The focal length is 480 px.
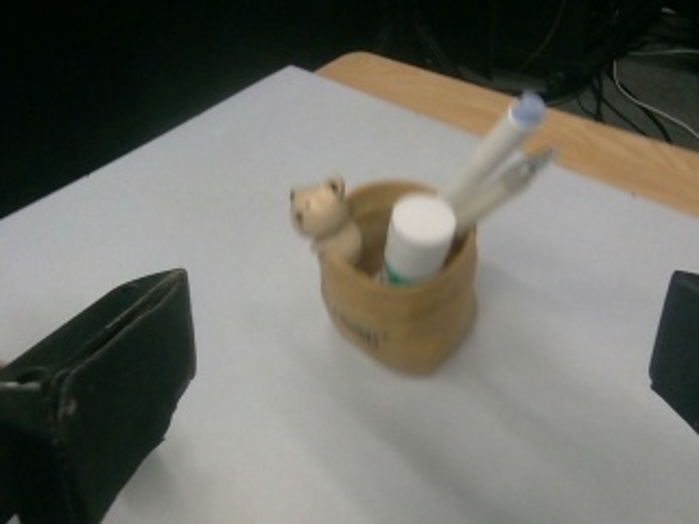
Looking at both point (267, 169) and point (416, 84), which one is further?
point (416, 84)

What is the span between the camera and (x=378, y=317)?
0.218m

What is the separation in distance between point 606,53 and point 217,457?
1744 mm

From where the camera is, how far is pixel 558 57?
1424 millimetres

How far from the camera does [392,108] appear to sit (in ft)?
1.468

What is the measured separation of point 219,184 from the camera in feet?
1.350

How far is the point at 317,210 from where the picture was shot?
0.210 meters

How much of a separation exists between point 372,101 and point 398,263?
0.311 metres

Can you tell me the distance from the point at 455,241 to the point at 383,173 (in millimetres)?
177

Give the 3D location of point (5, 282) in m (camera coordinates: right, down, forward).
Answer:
(-0.261, 0.016, 0.372)

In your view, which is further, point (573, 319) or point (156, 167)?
point (156, 167)

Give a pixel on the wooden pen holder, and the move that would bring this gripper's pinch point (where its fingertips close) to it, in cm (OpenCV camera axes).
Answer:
(398, 308), offset (0.7, 1.4, 9.6)

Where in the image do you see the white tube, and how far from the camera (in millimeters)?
[413,239], 179 millimeters

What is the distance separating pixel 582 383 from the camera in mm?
233

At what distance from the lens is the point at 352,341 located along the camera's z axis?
10.62 inches

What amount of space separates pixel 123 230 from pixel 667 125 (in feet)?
4.928

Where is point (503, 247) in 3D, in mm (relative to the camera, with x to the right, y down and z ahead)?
(100, -9, 304)

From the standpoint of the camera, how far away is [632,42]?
63.77 inches

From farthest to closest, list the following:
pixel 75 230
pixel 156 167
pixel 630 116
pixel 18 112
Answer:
pixel 630 116 → pixel 18 112 → pixel 156 167 → pixel 75 230
